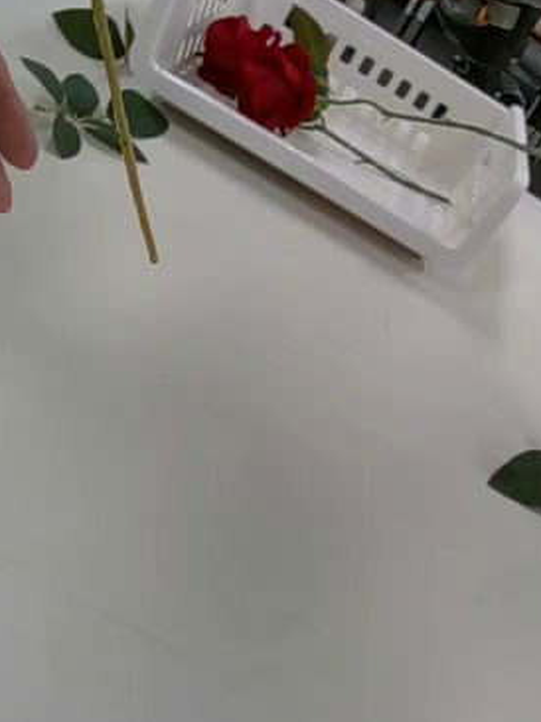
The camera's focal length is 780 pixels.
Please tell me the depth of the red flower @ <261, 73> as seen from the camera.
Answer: 0.744 m.
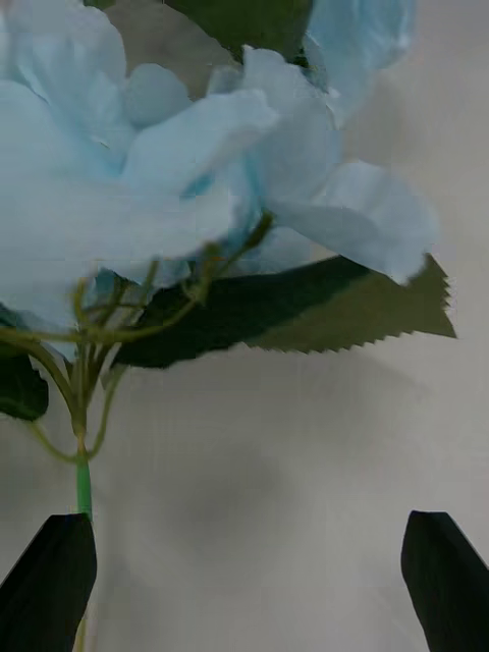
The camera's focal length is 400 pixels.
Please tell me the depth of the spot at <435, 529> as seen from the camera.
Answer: 0.090 m.
